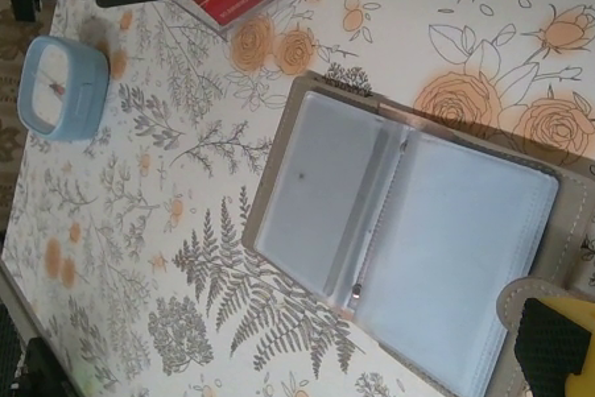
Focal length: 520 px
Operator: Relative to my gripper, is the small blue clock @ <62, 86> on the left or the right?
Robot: left
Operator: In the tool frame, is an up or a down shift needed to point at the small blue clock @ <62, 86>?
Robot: down
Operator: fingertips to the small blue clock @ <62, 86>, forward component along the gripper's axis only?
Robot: 36.0 cm
